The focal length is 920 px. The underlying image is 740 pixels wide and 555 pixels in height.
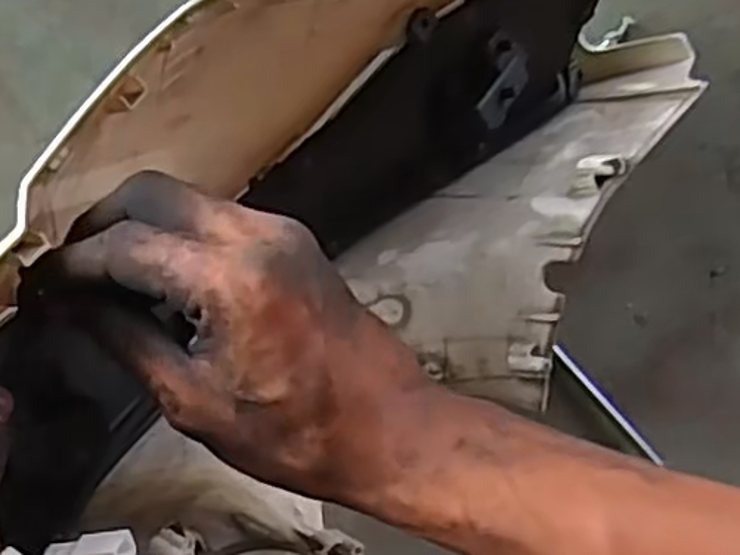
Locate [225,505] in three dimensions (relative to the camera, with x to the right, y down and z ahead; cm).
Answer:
(-5.6, 8.9, 34.7)

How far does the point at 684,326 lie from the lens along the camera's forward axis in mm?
536

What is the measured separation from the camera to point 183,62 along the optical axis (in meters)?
0.38

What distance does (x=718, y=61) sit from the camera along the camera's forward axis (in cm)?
54.5

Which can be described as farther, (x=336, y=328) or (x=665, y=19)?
(x=665, y=19)

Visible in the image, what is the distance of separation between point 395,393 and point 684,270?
29.7cm

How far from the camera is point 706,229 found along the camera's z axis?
1.773 feet

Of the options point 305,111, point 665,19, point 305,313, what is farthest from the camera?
point 665,19

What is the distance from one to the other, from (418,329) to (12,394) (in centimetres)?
22.2

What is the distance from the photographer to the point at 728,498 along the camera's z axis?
27.9 cm

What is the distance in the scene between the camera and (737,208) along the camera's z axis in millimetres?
541

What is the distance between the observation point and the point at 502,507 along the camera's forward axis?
0.916 feet

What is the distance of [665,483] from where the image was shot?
285mm

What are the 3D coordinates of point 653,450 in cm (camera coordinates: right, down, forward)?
(14.7, 9.4, 51.8)

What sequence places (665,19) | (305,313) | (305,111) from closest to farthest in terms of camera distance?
(305,313) → (305,111) → (665,19)

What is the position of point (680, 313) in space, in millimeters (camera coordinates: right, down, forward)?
(163, 22, 536)

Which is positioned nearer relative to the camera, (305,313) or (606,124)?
(305,313)

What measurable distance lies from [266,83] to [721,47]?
0.26 m

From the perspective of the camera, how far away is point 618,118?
48.0 cm

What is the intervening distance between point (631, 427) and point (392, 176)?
186mm

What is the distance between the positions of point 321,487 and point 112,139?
0.542 feet

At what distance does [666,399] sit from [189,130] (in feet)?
0.97
